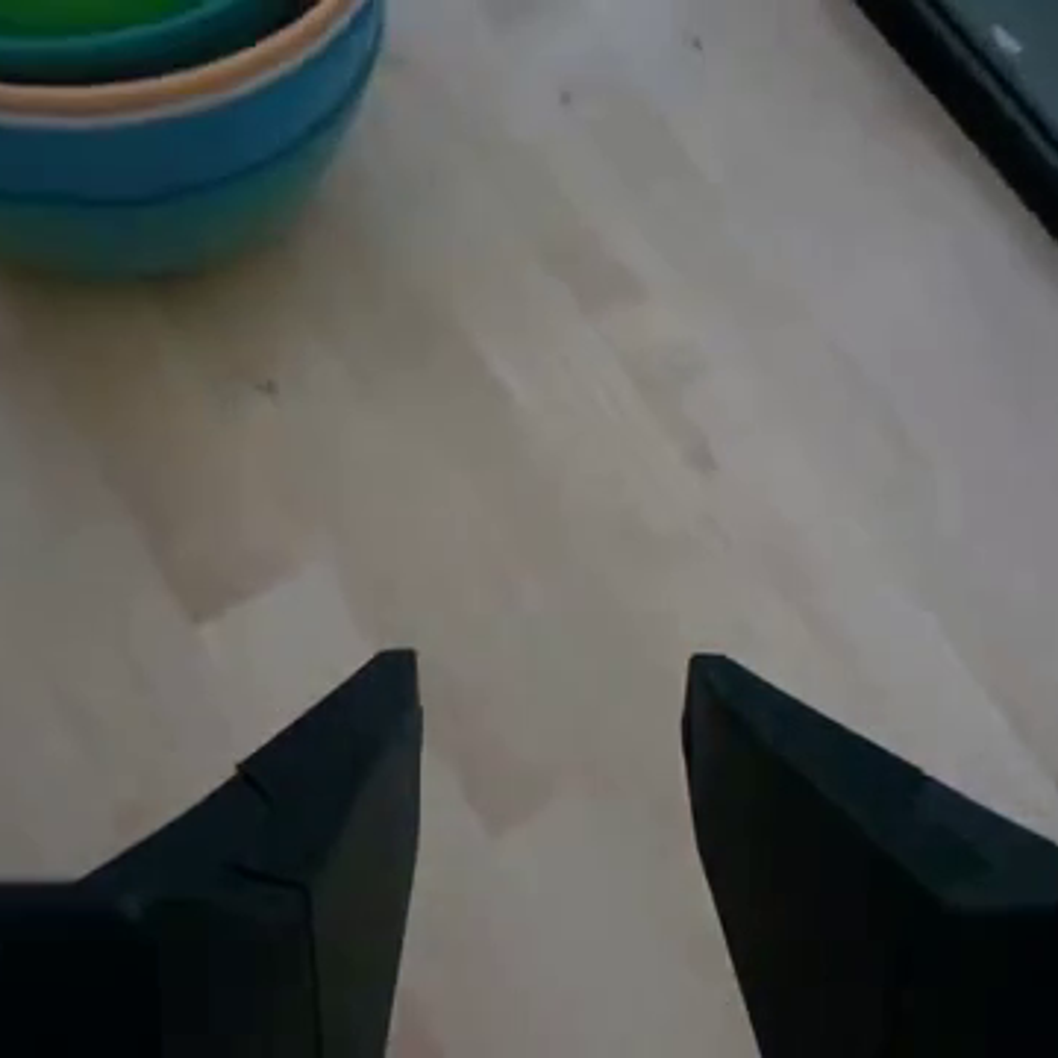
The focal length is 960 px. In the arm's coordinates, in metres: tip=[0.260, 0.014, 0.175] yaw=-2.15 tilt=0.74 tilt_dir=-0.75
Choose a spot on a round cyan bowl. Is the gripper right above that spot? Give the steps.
Round cyan bowl: pixel (101, 160)
Spot straight below the gripper: (389, 820)
Offset right in the image ≈ -0.083 m
Offset up in the image ≈ 0.147 m
Image right, in the arm's axes = (cos(yaw), sin(yaw)) = (cos(-2.15), sin(-2.15)) = (-0.547, -0.837)
Image up, in the arm's axes = (-sin(yaw), cos(yaw)) = (0.837, -0.547)
Move = offset right × image right + offset up × image up = -0.083 × (-0.547, -0.837) + 0.147 × (0.837, -0.547) = (0.168, -0.011) m
Target = tip + move = (0.260, 0.014) + (0.168, -0.011) = (0.428, 0.003) m
Distance to move = √(0.168² + (-0.011)²) = 0.168 m
Lined up (within 0.02 m)? 0.168 ≥ 0.02, so no
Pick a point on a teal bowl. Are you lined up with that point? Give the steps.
Teal bowl: pixel (145, 48)
Spot straight below the gripper: (389, 820)
Offset right in the image ≈ -0.072 m
Offset up in the image ≈ 0.162 m
Image right, in the arm's axes = (cos(yaw), sin(yaw)) = (cos(-2.15), sin(-2.15)) = (-0.547, -0.837)
Image up, in the arm's axes = (-sin(yaw), cos(yaw)) = (0.837, -0.547)
Move = offset right × image right + offset up × image up = -0.072 × (-0.547, -0.837) + 0.162 × (0.837, -0.547) = (0.175, -0.028) m
Target = tip + move = (0.260, 0.014) + (0.175, -0.028) = (0.435, -0.014) m
Distance to move = √(0.175² + (-0.028)²) = 0.177 m
Lined up (within 0.02 m)? 0.177 ≥ 0.02, so no
